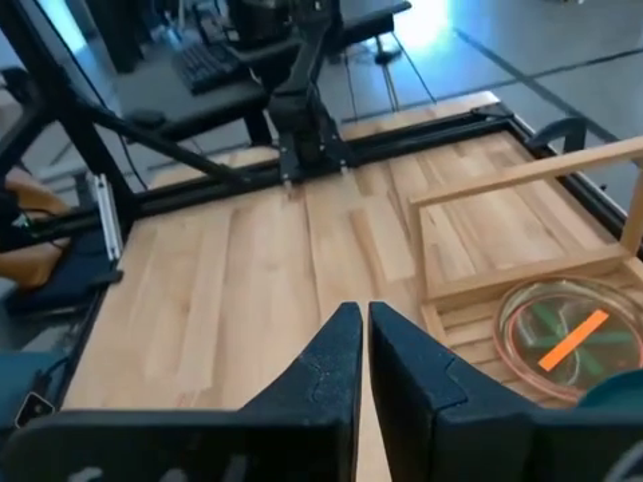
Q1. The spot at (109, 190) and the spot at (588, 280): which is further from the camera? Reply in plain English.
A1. Looks like the spot at (109, 190).

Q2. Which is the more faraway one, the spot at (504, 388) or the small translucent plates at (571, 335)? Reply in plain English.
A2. It's the small translucent plates at (571, 335).

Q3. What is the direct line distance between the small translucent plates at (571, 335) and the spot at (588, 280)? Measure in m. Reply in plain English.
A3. Approximately 0.080 m.

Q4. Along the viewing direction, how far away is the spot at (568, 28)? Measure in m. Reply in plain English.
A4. 3.370 m.

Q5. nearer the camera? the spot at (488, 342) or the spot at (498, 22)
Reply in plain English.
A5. Should be the spot at (488, 342).

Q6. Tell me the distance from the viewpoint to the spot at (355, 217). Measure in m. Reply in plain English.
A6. It's 0.691 m away.

